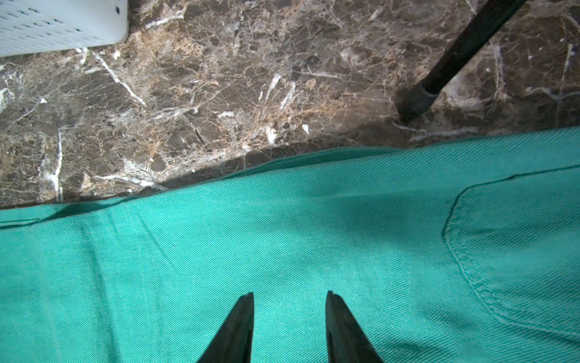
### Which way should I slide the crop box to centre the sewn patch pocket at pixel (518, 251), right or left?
Right

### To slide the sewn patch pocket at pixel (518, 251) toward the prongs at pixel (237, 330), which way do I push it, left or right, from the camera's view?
Left

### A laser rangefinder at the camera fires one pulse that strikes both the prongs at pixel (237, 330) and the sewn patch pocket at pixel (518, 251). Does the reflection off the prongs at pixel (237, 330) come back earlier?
Yes

